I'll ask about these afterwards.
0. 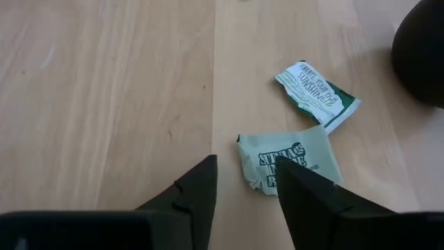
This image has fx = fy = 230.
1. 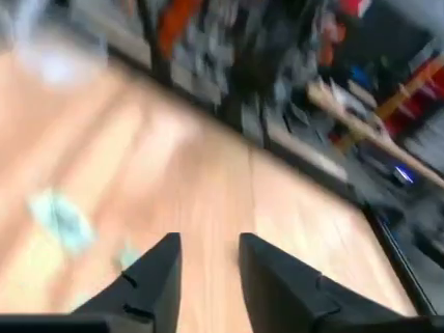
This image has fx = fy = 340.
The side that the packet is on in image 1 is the left.
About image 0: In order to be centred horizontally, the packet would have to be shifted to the left.
